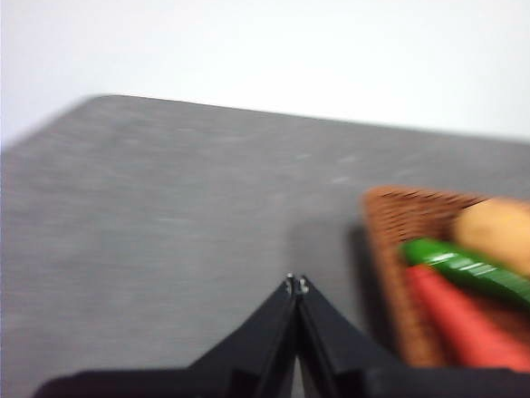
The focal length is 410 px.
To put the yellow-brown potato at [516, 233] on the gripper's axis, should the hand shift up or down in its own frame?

down

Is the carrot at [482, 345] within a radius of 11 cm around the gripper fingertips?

no

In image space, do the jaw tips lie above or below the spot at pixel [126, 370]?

above

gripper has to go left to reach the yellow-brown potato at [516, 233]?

no

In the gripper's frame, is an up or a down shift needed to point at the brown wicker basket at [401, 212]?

down

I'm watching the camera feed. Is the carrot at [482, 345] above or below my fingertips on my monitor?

below

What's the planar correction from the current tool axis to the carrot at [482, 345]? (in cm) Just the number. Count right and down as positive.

11.5, 9.9

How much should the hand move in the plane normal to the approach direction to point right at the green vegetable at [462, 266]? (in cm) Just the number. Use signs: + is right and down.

13.6, 9.3

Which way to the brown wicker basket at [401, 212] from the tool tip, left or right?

right

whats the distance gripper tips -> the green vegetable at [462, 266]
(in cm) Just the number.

24.7

